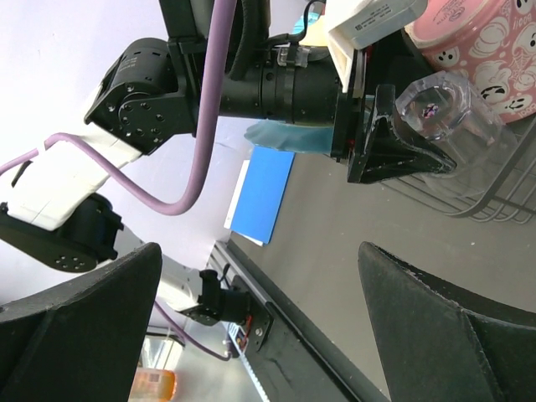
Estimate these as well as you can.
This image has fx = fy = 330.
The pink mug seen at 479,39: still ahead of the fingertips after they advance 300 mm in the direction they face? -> No
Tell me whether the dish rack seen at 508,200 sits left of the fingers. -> No
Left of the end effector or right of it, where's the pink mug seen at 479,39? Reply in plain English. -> Looks like right.
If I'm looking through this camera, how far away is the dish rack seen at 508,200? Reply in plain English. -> About 310 mm from the camera.
